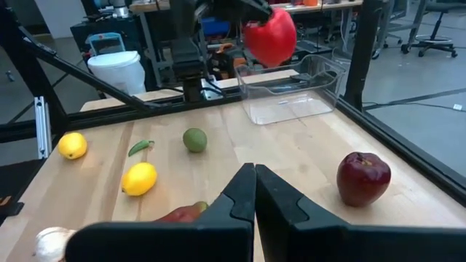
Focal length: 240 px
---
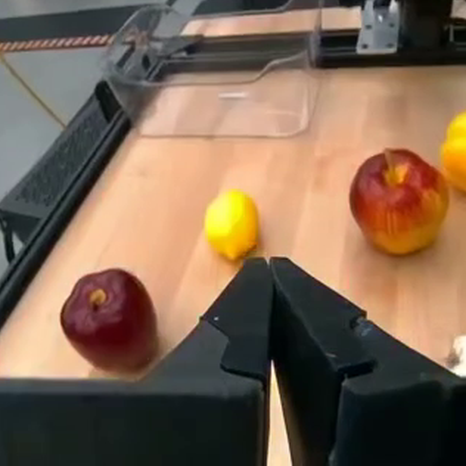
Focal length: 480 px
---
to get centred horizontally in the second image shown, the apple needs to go left.
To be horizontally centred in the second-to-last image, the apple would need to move left.
